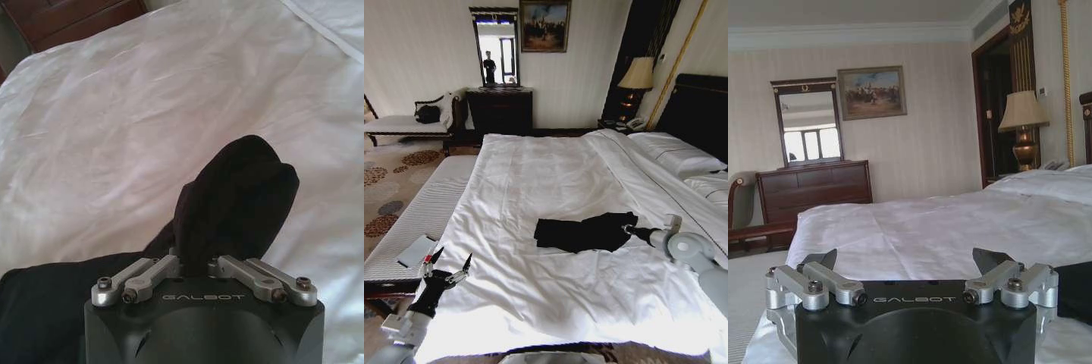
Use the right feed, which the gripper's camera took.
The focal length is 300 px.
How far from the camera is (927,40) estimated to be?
3.812 meters

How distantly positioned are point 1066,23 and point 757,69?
310.6 centimetres

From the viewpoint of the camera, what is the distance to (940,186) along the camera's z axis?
3.985m

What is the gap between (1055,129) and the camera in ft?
8.950

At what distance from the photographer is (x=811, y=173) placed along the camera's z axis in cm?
307.8

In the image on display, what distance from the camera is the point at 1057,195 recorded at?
1.395m

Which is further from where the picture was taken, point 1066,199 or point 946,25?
point 946,25

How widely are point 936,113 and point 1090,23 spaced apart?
192.2 centimetres

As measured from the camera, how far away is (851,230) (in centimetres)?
109.3

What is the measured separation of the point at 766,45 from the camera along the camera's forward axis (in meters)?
3.309

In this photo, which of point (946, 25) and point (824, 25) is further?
point (946, 25)

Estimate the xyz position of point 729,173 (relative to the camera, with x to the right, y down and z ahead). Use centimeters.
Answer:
(-208.0, -10.1, 329.0)

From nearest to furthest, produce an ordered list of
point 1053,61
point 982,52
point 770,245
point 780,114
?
point 1053,61
point 770,245
point 780,114
point 982,52

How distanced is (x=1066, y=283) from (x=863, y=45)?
12.015ft

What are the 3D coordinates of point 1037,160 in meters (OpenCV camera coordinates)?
(1.207, -0.205, 2.939)

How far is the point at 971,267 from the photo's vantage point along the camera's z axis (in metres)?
0.688

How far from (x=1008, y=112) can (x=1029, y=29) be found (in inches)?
33.08

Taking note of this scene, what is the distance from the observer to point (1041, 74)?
9.243 ft

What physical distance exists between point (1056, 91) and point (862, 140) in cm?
212.1

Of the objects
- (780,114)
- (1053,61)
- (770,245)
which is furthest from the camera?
(780,114)

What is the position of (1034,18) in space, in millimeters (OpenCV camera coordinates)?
(1128, -1492, 2801)

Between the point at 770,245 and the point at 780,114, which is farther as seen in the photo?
the point at 780,114

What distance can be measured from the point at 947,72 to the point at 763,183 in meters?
2.625
